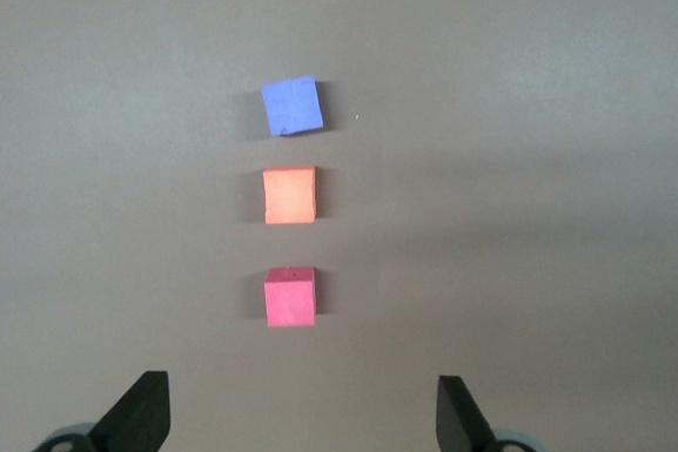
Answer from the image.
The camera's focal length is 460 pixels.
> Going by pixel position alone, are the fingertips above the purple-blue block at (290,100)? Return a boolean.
False
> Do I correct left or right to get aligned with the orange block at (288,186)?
left
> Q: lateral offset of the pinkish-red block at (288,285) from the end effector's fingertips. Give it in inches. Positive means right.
-2
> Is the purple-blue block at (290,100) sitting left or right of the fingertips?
left
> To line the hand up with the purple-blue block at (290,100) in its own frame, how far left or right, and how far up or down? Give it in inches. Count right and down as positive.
(-2, -7)
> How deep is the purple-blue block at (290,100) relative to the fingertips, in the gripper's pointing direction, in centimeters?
37
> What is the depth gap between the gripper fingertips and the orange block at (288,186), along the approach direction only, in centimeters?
39
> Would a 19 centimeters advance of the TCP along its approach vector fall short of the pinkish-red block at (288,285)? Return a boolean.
True
